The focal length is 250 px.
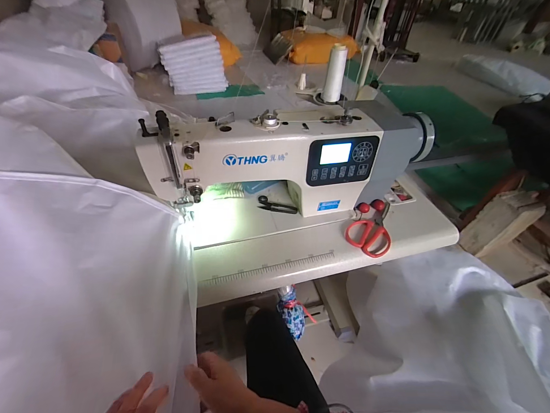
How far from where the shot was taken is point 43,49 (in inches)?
46.40

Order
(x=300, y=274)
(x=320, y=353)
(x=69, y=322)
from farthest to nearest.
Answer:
(x=320, y=353) > (x=300, y=274) > (x=69, y=322)

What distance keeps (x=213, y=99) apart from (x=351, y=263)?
8.401 feet

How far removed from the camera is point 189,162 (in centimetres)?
44.6

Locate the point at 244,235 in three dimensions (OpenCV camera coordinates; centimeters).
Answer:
(-7.1, 6.8, 57.9)

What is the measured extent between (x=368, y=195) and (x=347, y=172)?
150 mm

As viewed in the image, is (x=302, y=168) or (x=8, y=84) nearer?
(x=302, y=168)

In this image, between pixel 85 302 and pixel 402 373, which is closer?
pixel 85 302

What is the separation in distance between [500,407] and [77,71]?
1.91m

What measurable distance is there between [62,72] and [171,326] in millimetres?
1406

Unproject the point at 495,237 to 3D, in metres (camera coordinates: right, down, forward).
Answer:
(1.231, 0.171, 1.407)

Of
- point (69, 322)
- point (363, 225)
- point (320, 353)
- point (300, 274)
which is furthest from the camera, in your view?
point (320, 353)

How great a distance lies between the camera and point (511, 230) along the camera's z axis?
4.543 ft

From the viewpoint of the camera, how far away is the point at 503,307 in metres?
0.68

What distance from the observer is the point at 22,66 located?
1126 millimetres

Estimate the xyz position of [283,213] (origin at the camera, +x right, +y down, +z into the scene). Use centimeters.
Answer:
(2.0, 1.8, 63.4)

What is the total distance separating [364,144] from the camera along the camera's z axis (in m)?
0.51

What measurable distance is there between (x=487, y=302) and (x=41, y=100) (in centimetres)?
158.5

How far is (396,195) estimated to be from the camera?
0.72 m

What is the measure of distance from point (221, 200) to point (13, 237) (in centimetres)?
37.8

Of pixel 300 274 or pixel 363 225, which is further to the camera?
pixel 363 225

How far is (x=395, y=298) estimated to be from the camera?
77.9cm

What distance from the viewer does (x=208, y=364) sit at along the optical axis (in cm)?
42.3
